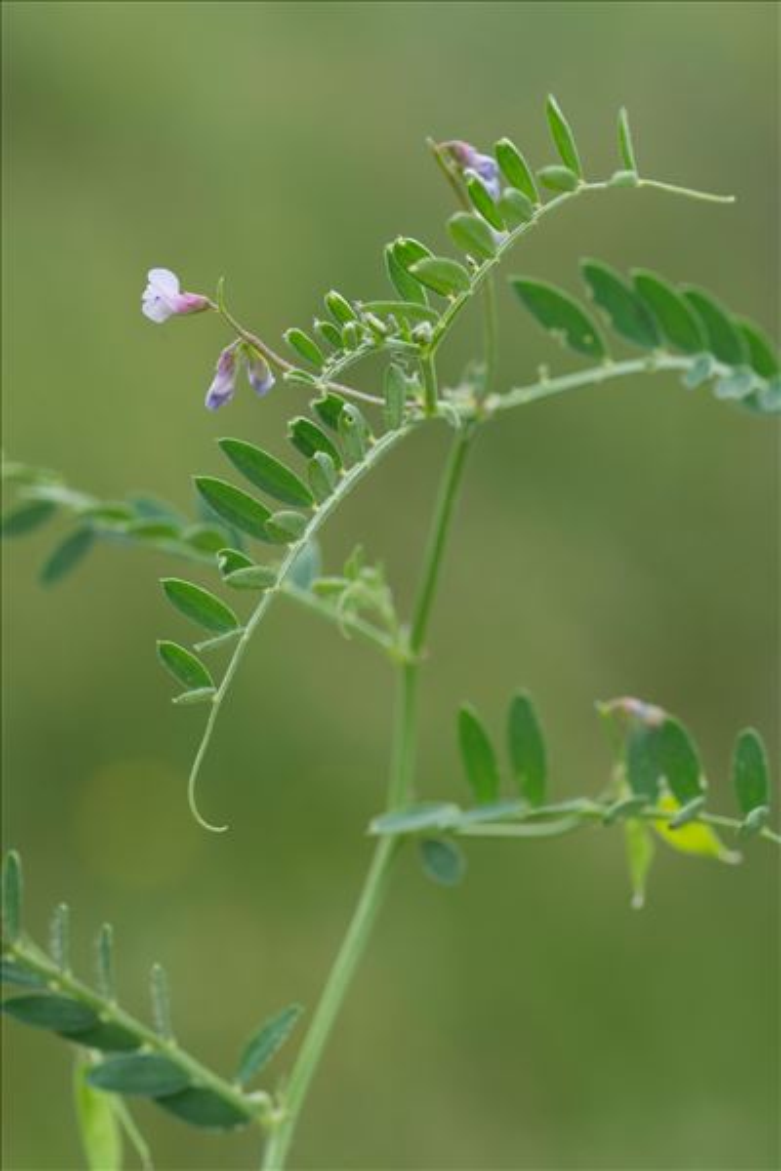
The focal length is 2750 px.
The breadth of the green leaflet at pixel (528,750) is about 0.004 m.
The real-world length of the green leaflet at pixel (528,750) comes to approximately 0.012 m.
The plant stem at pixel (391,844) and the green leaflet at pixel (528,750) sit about 0.018 m from each other.
